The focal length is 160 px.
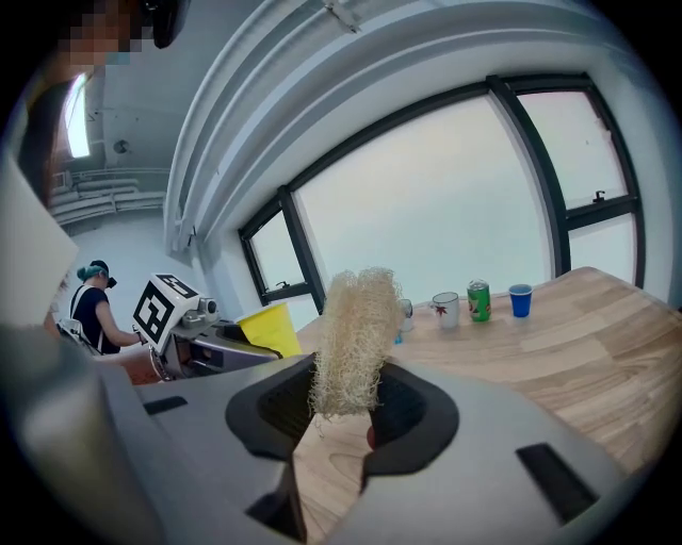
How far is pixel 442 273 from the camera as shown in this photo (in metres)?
0.868

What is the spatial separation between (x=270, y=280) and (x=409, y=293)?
146.2 centimetres

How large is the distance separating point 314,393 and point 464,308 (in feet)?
1.989

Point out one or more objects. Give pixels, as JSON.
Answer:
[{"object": "tall tuft", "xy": [352, 334]}]

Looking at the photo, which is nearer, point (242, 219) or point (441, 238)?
point (441, 238)

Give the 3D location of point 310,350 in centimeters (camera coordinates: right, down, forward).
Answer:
(-12.3, 29.7, 58.4)

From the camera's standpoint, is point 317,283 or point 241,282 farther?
point 241,282

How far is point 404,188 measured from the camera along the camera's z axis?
85.4 cm

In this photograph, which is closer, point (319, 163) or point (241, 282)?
point (319, 163)

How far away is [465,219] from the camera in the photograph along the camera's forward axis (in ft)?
2.418

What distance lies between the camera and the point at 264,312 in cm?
16.6

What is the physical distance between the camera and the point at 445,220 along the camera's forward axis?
2.592 feet

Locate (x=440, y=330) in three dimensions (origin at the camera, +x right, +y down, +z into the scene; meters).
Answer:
(0.299, 0.172, 0.433)

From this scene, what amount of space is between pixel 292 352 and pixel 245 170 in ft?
4.791

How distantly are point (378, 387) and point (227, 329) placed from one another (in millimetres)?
203

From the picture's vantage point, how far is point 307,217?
49.67 inches

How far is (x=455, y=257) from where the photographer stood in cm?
81.2

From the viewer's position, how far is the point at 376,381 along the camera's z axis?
8.4 cm
